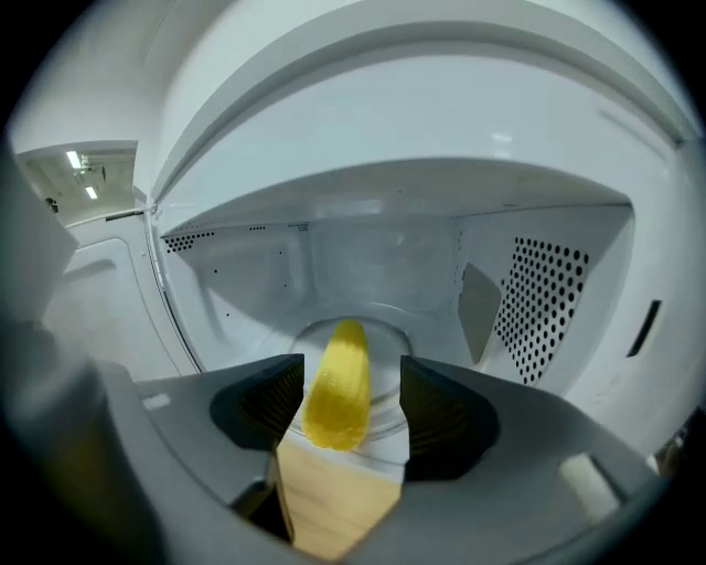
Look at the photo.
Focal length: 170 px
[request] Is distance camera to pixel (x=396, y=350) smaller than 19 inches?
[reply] Yes
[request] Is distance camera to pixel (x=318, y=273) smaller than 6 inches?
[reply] No
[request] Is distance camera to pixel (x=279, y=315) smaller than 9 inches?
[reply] No
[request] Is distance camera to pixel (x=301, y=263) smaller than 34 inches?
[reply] Yes
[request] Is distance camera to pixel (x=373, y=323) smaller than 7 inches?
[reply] No
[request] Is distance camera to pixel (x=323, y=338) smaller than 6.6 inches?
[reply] No
